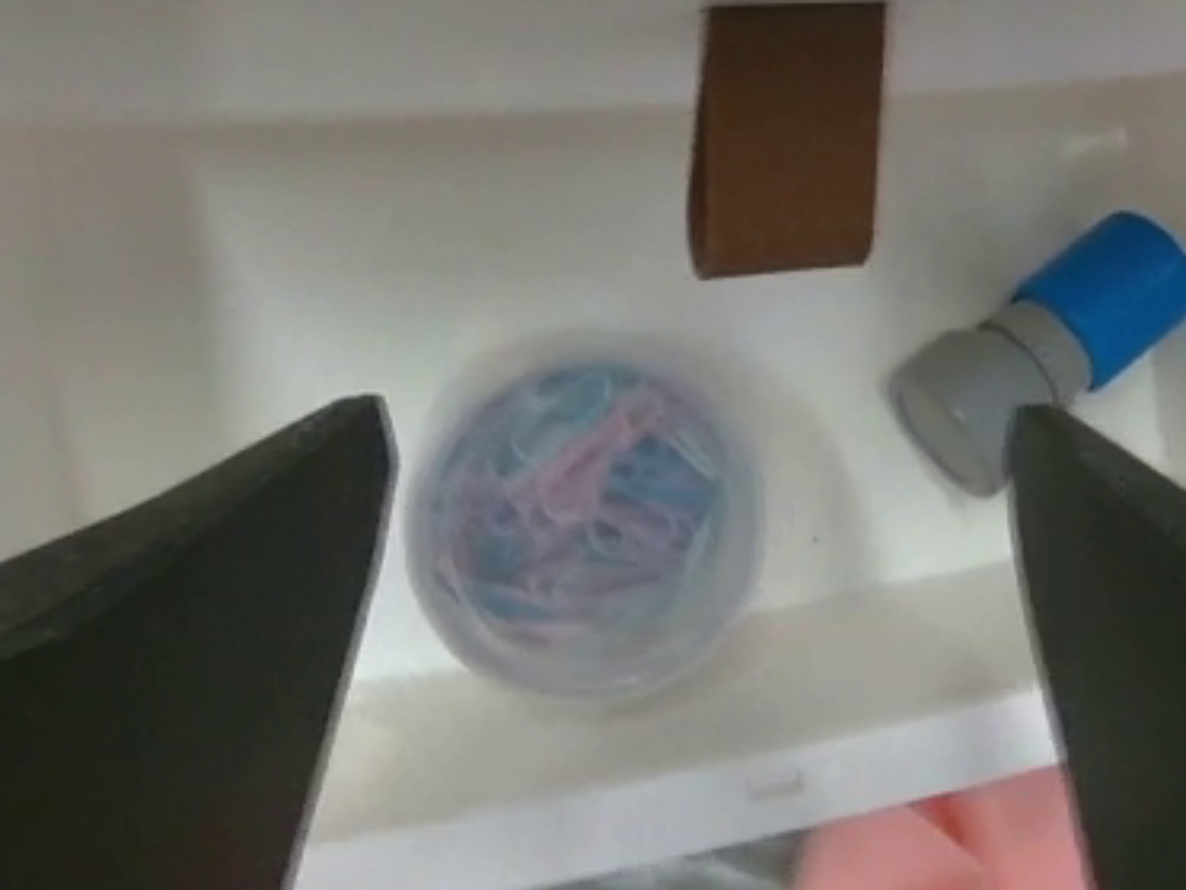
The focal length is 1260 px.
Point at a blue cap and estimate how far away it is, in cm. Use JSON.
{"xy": [1117, 288], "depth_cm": 25.7}
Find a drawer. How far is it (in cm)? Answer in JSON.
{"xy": [170, 218], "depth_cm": 24.0}
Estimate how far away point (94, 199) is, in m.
0.237
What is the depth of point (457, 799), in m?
0.190
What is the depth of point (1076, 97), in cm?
28.3
